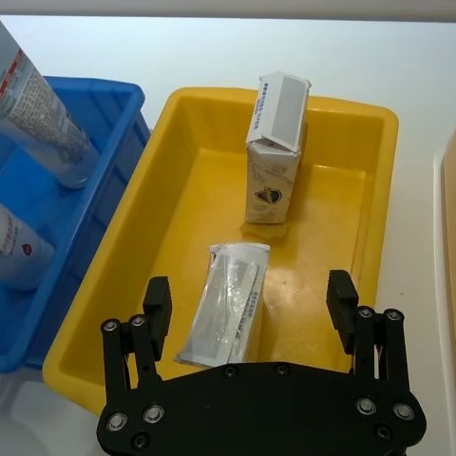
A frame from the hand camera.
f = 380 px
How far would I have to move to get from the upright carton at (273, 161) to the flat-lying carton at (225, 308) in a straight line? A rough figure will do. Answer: Approximately 97 mm.
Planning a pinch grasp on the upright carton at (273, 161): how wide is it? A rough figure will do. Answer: Approximately 32 mm.
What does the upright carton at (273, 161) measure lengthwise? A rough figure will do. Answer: Approximately 117 mm.
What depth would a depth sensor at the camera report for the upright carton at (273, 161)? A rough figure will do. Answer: Approximately 231 mm.
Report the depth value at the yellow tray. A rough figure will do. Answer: Approximately 243 mm.
